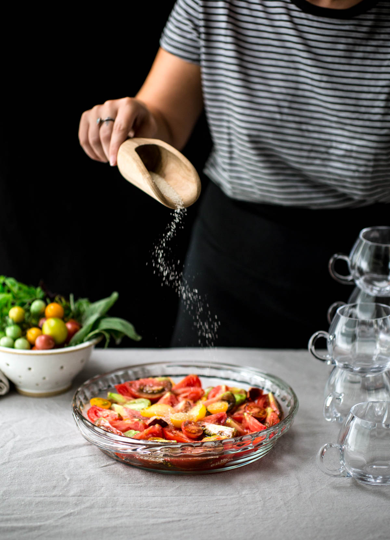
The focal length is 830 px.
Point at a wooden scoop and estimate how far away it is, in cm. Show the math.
Pixel: (159, 171)
Edge pixels: (120, 146), (198, 197)
Apparent size = sqrt((198 - 120)^2 + (197 - 146)^2) = 93 px
True size ≈ 12.1 cm
Distance = focal length * true size / apparent size = 830 * 12.1 / 93 = 108.0 cm
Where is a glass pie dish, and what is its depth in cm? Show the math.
Pixel: (195, 450)
Edge pixels: (75, 422), (294, 416)
Apparent size = sqrt((294 - 75)^2 + (422 - 416)^2) = 219 px
True size ≈ 24.7 cm
Distance = focal length * true size / apparent size = 830 * 24.7 / 219 = 93.6 cm
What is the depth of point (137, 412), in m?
1.017
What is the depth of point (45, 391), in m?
1.122
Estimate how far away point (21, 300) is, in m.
1.165
